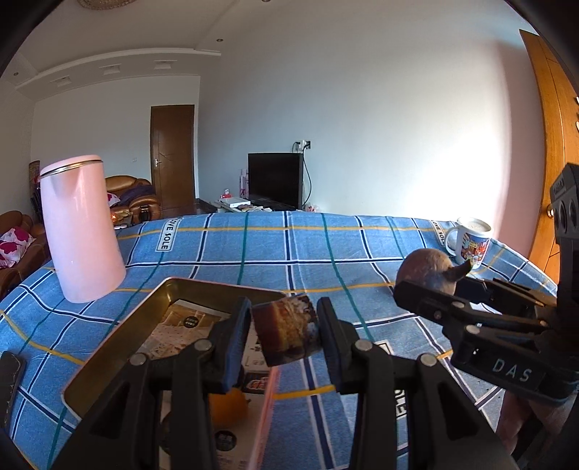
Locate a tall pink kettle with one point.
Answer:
(81, 231)

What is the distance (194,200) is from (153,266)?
4.355 m

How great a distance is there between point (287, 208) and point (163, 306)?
5.179 feet

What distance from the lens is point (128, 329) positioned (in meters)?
0.166

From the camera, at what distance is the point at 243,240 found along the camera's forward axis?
0.397 meters

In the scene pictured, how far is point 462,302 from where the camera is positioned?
0.284 ft

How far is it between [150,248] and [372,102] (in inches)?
56.76

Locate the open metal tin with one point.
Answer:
(119, 336)

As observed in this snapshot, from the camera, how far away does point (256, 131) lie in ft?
7.130

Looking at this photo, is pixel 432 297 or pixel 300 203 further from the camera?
pixel 300 203

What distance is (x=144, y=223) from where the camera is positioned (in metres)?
0.414

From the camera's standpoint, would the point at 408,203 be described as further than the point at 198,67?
No

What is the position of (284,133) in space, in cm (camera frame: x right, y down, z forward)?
(1.5, -104.6, 183.6)

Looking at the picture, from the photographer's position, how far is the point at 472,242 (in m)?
0.341

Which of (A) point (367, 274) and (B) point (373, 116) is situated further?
(B) point (373, 116)

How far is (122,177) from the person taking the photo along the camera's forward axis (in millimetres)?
2858

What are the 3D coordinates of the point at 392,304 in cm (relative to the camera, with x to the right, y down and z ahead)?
(15.3, 8.0, 27.6)

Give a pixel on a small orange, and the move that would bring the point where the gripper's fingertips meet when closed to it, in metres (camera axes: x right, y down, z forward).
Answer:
[228, 406], offset (-0.038, 0.076, -0.009)

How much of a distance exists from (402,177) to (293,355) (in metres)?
1.340

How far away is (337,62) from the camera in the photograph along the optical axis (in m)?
1.161
